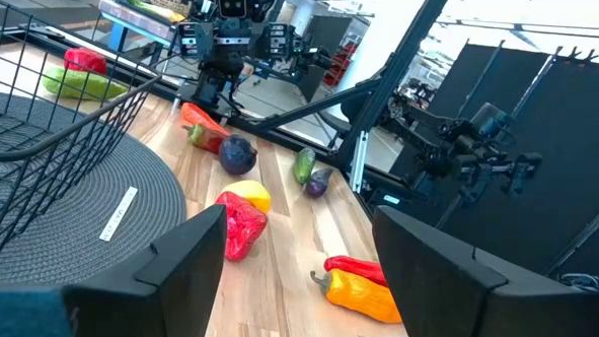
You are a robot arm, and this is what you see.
whats the distance gripper tips -> the long red pepper seen at (x=368, y=269)
[inches]
about 13.1 inches

How far past the fingertips, in the pointing direction, is the yellow lemon? [inches]
about 11.4 inches

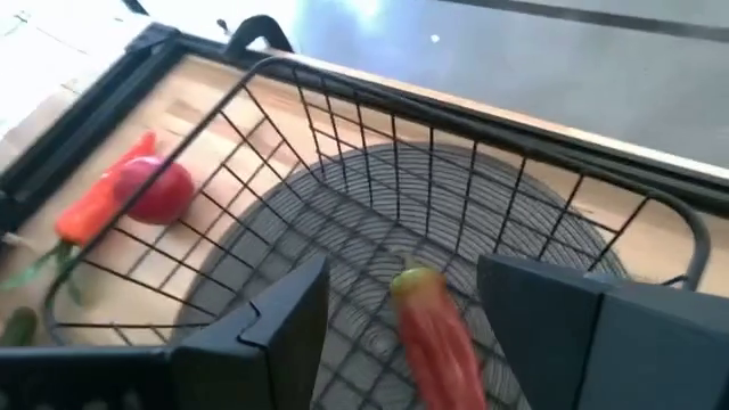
whats the distance gripper tips -> the long red pepper seen at (x=434, y=331)
[inches]
about 6.0 inches

How far past the fingertips, in the pointing direction, is the green cucumber? [inches]
about 6.8 inches

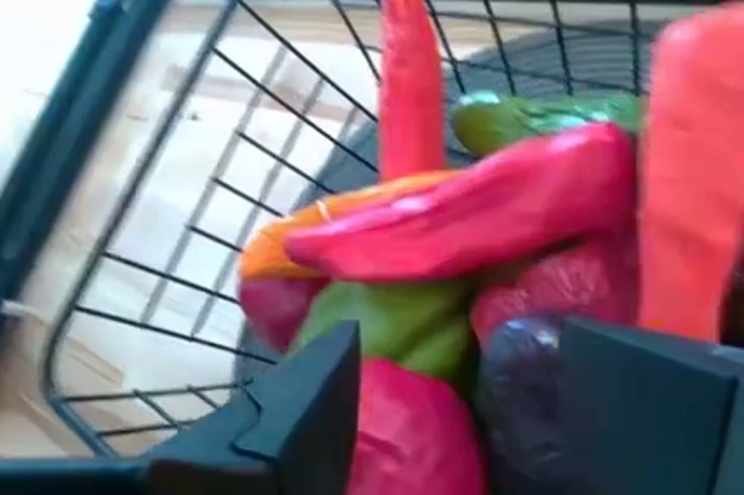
whats the distance gripper tips -> the long red pepper seen at (x=409, y=105)
[inches]
about 6.2 inches

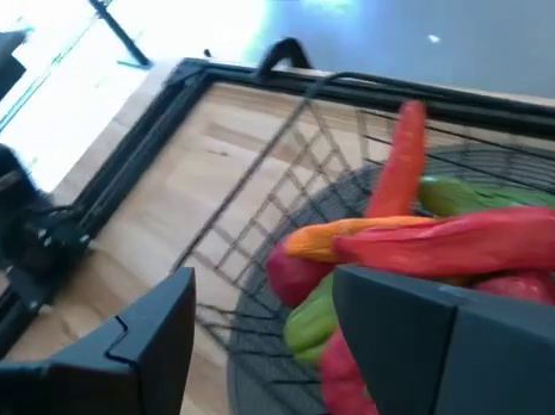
whats the distance gripper tips -> the long red pepper seen at (x=503, y=239)
[inches]
about 6.7 inches

